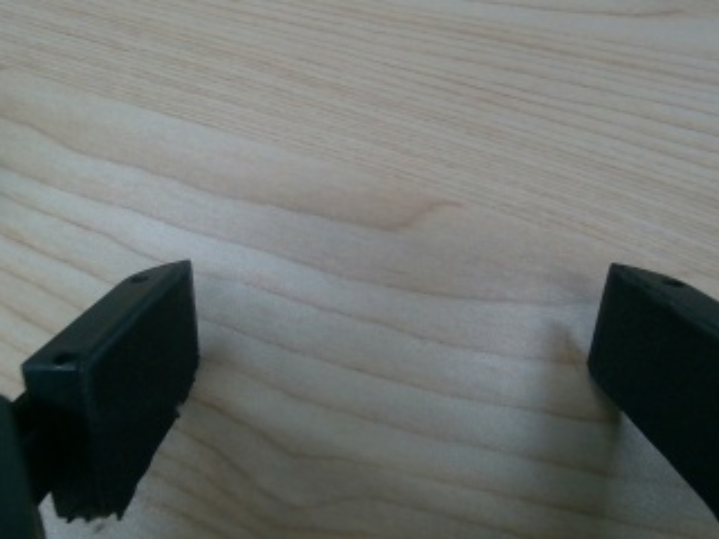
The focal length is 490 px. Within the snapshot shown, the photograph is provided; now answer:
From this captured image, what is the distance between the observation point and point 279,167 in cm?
12.4

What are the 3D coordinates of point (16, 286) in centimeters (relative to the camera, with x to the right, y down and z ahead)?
(-7.7, 0.4, 10.7)

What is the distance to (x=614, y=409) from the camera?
98mm

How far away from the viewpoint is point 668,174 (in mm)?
126

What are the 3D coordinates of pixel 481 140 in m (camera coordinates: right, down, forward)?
(0.032, -0.034, 0.130)

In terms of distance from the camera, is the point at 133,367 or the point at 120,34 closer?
the point at 133,367

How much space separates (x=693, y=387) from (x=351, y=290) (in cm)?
6.4

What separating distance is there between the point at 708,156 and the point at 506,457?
0.319ft

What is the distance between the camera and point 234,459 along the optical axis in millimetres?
92

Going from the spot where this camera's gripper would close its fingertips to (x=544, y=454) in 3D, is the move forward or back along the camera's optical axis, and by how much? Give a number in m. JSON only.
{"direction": "back", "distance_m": 0.018}

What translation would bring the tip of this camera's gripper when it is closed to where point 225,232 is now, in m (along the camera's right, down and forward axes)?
(-0.037, -0.015, 0.002)

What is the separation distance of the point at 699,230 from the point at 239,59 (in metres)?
0.130

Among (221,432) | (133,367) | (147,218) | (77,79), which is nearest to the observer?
(133,367)

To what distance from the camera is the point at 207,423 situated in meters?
0.095

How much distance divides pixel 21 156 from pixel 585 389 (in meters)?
0.146

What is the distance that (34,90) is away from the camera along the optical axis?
0.135 m

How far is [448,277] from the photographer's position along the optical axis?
4.37 inches

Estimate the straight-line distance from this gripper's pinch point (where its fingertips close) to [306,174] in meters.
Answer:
0.037

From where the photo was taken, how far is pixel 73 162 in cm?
12.3

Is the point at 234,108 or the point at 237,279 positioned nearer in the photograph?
the point at 237,279

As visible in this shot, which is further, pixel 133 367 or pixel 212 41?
pixel 212 41

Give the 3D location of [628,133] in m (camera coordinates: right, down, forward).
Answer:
(0.071, -0.036, 0.132)

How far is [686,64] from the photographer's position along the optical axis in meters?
0.145

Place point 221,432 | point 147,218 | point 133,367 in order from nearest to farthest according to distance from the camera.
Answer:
point 133,367 → point 221,432 → point 147,218

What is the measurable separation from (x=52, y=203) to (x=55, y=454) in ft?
0.257

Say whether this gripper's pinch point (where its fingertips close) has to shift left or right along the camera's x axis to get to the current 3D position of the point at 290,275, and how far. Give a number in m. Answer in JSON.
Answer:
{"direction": "left", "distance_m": 0.021}

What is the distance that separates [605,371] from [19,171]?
0.473 ft
